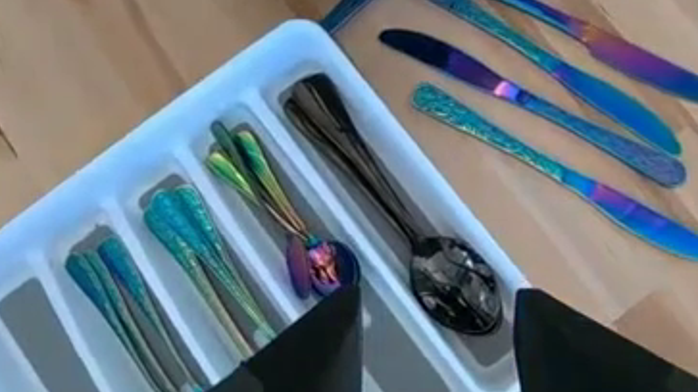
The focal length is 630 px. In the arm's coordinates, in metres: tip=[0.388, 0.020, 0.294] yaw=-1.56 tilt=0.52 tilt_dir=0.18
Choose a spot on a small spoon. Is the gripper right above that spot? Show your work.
Small spoon: pixel (452, 277)
Spot straight below the gripper: (446, 307)
Offset right in the picture ≈ 0.004 m
Offset up in the picture ≈ 0.019 m
Picture right, in the arm's axes = (cos(yaw), sin(yaw)) = (cos(-1.56), sin(-1.56)) = (0.011, -1.000)
Picture up, in the arm's axes = (-sin(yaw), cos(yaw)) = (1.000, 0.011)
Move = offset right × picture right + offset up × picture up = 0.004 × (0.011, -1.000) + 0.019 × (1.000, 0.011) = (0.019, -0.004) m
Goal = tip + move = (0.388, 0.020) + (0.019, -0.004) = (0.407, 0.016) m
Length of the move = √(0.019² + (-0.004)²) = 0.019 m
Lined up (within 0.02 m)? 0.019 < 0.02, so yes
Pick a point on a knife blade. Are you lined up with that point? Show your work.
Knife blade: pixel (414, 45)
Spot straight below the gripper: (446, 307)
Offset right in the picture ≈ -0.020 m
Offset up in the picture ≈ 0.182 m
Picture right, in the arm's axes = (cos(yaw), sin(yaw)) = (cos(-1.56), sin(-1.56)) = (0.011, -1.000)
Picture up, in the arm's axes = (-sin(yaw), cos(yaw)) = (1.000, 0.011)
Move = offset right × picture right + offset up × picture up = -0.020 × (0.011, -1.000) + 0.182 × (1.000, 0.011) = (0.182, 0.022) m
Goal = tip + move = (0.388, 0.020) + (0.182, 0.022) = (0.570, 0.042) m
Length of the move = √(0.182² + 0.022²) = 0.183 m
Lined up (within 0.02 m)? 0.183 ≥ 0.02, so no
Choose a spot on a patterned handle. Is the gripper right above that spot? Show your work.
Patterned handle: pixel (637, 154)
Spot straight below the gripper: (446, 307)
Offset right in the picture ≈ 0.129 m
Offset up in the picture ≈ 0.102 m
Picture right, in the arm's axes = (cos(yaw), sin(yaw)) = (cos(-1.56), sin(-1.56)) = (0.011, -1.000)
Picture up, in the arm's axes = (-sin(yaw), cos(yaw)) = (1.000, 0.011)
Move = offset right × picture right + offset up × picture up = 0.129 × (0.011, -1.000) + 0.102 × (1.000, 0.011) = (0.103, -0.128) m
Goal = tip + move = (0.388, 0.020) + (0.103, -0.128) = (0.491, -0.108) m
Length of the move = √(0.103² + (-0.128)²) = 0.164 m
Lined up (within 0.02 m)? 0.164 ≥ 0.02, so no
